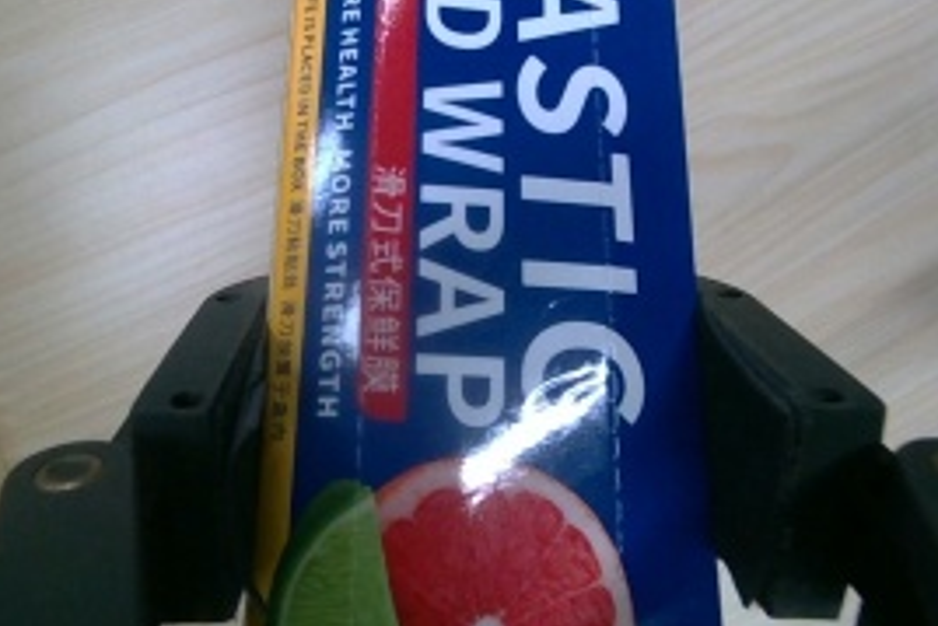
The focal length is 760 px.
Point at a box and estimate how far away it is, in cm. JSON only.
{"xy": [484, 561], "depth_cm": 8.0}
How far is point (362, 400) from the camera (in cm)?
8.5
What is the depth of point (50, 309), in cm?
28.0
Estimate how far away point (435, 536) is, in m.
0.081
